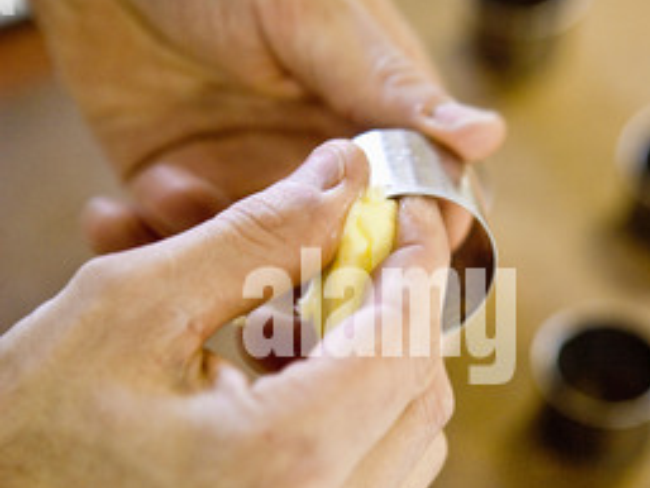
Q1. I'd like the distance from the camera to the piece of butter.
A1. 0.501 m

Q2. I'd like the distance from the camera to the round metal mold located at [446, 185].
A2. 0.521 m

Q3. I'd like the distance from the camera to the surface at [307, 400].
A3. 0.460 m

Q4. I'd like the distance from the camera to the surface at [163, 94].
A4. 0.675 m

